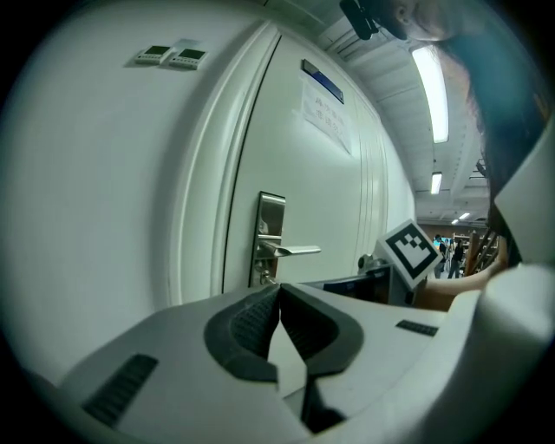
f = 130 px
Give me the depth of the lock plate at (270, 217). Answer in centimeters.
31
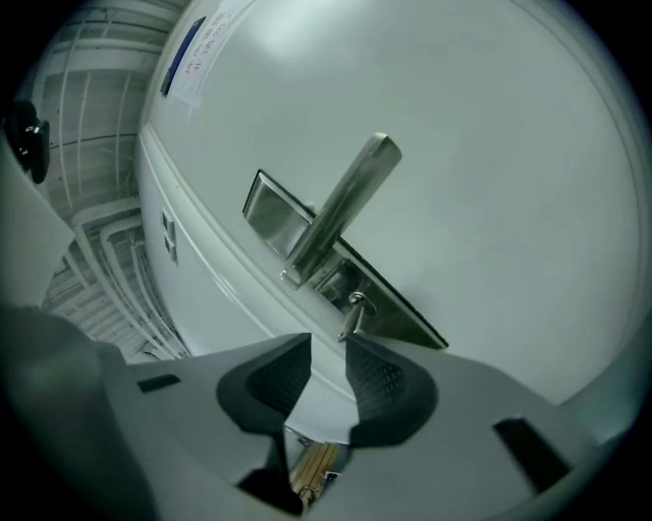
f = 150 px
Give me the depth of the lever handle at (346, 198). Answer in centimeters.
8
